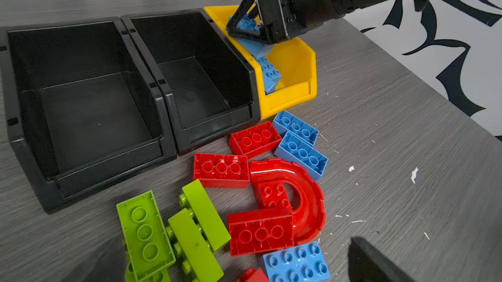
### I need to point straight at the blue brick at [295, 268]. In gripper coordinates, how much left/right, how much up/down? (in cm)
Right by 6.2cm; down by 13.4cm.

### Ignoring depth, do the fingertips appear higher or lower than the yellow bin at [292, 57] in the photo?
Lower.

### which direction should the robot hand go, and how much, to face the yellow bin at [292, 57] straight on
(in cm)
Right by 10.2cm; up by 0.6cm.

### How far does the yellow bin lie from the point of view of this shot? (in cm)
37.9cm.

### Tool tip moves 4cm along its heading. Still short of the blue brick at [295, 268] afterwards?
Yep.

